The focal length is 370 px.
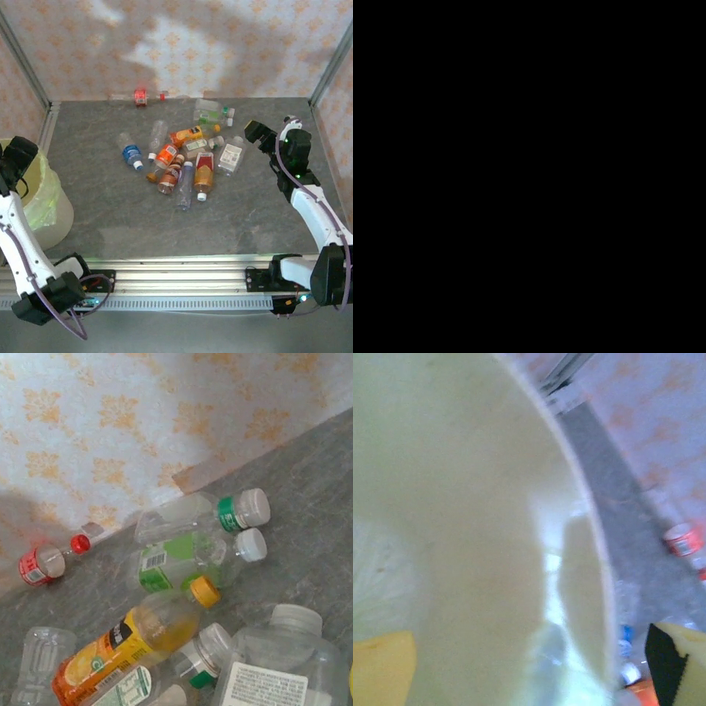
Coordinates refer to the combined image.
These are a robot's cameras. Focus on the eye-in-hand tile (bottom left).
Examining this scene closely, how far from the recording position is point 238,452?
1.654 ft

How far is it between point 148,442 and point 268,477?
0.163 meters

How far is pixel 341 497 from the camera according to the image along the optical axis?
388mm

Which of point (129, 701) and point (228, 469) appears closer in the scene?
point (129, 701)

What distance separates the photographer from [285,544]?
396mm

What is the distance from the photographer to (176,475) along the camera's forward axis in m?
0.532

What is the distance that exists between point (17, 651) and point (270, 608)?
0.424 metres

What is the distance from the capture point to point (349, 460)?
41.0 centimetres

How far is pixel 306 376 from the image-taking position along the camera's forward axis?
0.429 meters

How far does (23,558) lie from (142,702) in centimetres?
39.1

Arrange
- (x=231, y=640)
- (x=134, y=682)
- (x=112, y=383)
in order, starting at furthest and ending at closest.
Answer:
(x=112, y=383) → (x=134, y=682) → (x=231, y=640)

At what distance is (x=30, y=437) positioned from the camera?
1.591 feet

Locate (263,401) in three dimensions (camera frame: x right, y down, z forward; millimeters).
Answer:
(107, -157, 452)

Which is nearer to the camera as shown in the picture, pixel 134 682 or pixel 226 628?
pixel 134 682

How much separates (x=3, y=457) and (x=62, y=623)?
0.257m

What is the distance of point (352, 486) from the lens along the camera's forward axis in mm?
388

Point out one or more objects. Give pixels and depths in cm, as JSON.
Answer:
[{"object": "white label", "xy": [275, 699], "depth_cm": 26.0}]

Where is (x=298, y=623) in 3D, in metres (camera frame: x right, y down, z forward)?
(0.095, 0.073, 0.291)
